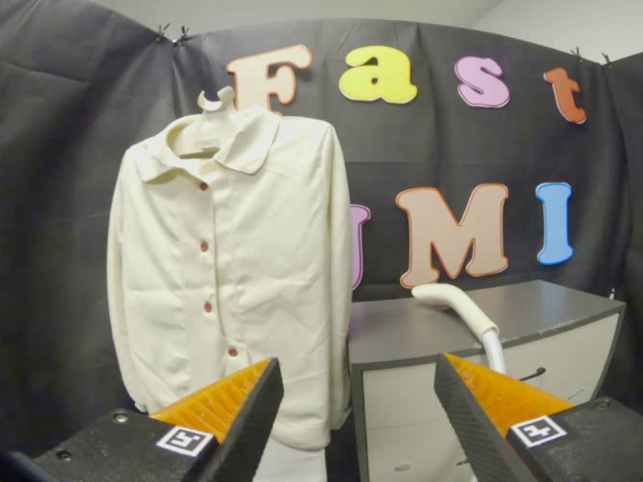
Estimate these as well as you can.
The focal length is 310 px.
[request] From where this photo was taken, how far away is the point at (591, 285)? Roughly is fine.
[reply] From the viewpoint of this photo, the point at (591, 285) is 80 centimetres away.
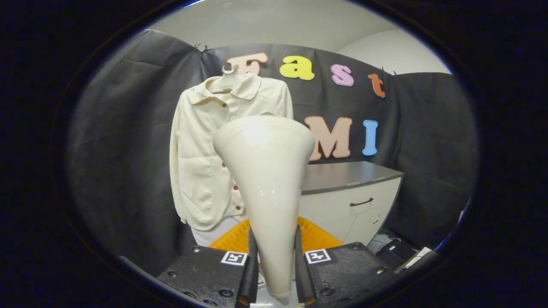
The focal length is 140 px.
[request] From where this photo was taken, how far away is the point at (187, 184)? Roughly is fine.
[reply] From the viewpoint of this photo, the point at (187, 184) is 39 centimetres away.
